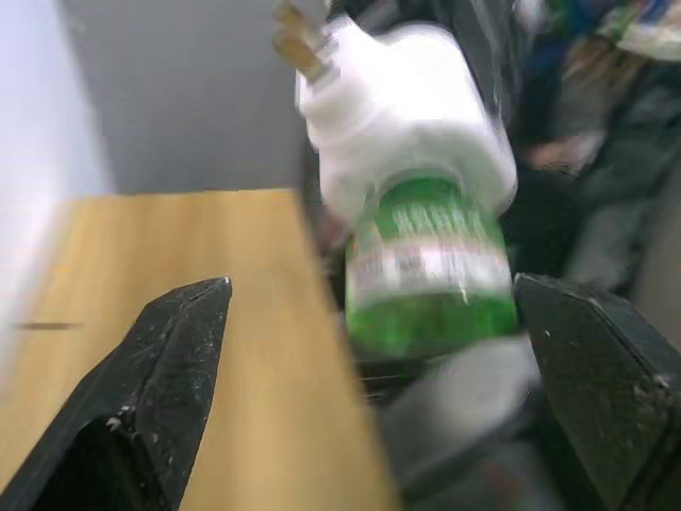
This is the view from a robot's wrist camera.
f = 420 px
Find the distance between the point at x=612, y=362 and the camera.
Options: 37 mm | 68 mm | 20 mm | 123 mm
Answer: 68 mm
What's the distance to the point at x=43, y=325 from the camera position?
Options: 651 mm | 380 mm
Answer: 380 mm
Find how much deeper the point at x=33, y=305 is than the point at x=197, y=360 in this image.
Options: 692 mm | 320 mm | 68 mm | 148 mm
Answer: 320 mm
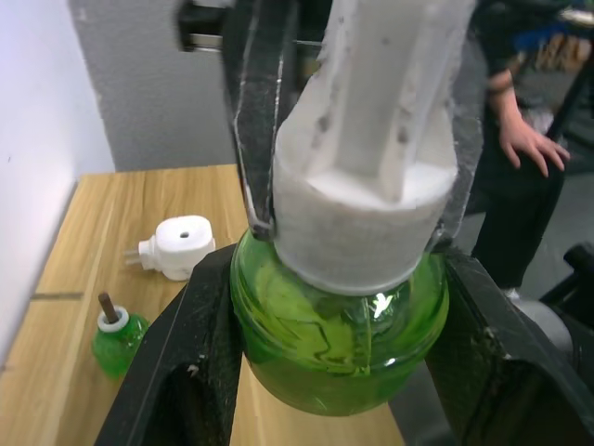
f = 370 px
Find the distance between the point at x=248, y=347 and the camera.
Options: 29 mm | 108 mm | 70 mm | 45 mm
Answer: 70 mm
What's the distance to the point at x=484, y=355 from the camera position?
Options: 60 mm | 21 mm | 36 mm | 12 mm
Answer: 60 mm
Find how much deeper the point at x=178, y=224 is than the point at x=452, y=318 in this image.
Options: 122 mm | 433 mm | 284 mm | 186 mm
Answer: 284 mm
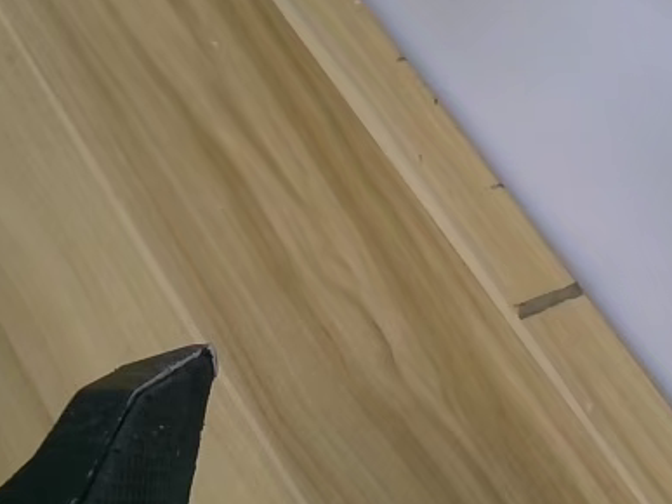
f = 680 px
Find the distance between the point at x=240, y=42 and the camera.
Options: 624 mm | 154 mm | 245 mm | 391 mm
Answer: 391 mm
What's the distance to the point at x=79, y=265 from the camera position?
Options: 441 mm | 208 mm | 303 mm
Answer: 303 mm
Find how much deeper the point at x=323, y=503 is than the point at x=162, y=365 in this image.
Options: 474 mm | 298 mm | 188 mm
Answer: 188 mm
